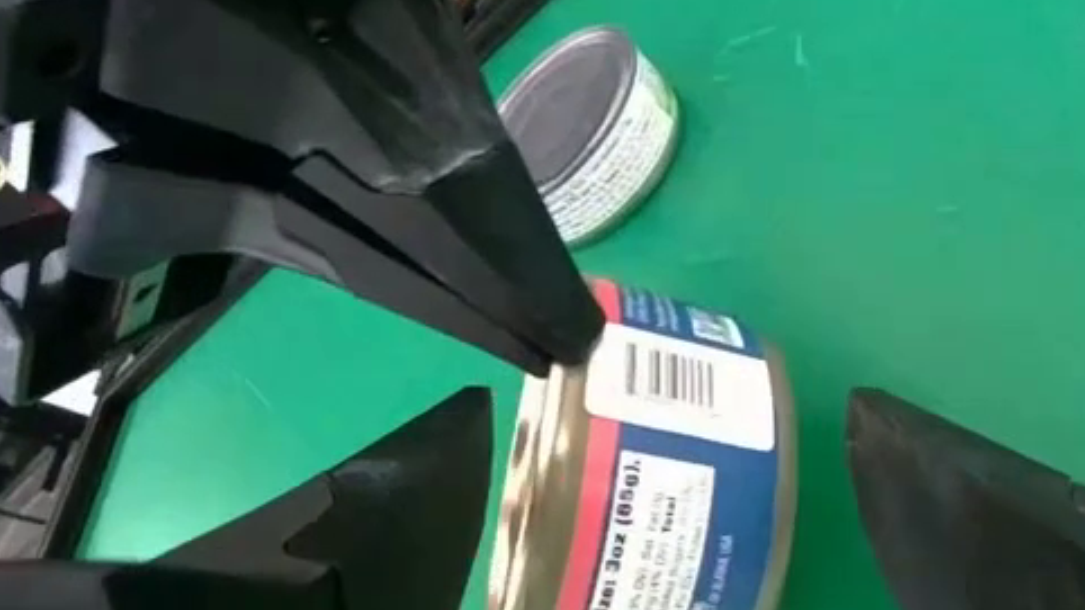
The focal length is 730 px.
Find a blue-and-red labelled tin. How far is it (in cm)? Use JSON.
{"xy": [647, 503], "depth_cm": 11.8}
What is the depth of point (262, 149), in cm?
11.7
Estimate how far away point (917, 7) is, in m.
0.231
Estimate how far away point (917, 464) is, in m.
0.083
